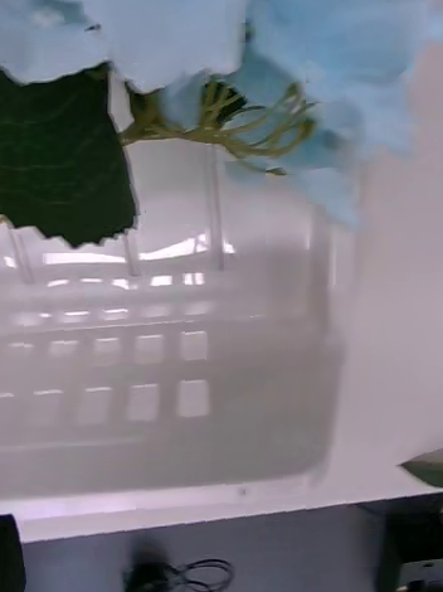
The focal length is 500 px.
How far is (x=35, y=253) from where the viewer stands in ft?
0.929

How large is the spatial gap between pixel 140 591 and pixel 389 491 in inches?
67.94

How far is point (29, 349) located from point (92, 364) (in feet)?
0.143

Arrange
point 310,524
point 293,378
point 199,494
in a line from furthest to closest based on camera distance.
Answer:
point 310,524, point 293,378, point 199,494

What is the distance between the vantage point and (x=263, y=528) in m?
1.655

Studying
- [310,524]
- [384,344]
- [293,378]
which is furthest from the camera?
[310,524]

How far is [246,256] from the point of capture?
0.941 feet

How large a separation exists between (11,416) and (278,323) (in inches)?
6.04

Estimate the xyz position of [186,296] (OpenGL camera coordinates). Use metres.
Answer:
(-0.021, 0.000, -0.299)

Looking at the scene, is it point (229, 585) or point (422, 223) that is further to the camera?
point (229, 585)

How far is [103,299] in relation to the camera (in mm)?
299

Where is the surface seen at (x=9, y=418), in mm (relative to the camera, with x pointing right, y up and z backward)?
(-107, -62, -254)

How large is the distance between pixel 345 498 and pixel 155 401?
0.239 meters

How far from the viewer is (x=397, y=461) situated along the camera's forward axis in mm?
391

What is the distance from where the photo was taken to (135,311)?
303 millimetres

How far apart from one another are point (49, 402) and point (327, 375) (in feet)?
0.479

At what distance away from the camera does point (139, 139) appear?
244 millimetres

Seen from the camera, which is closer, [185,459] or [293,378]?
[185,459]

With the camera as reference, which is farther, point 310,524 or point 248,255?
point 310,524

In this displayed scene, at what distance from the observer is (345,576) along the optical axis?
1.783 meters

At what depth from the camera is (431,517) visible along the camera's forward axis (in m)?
1.642

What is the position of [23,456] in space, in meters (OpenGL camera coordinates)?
(-0.091, -0.074, -0.232)

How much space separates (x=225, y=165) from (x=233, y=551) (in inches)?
68.27
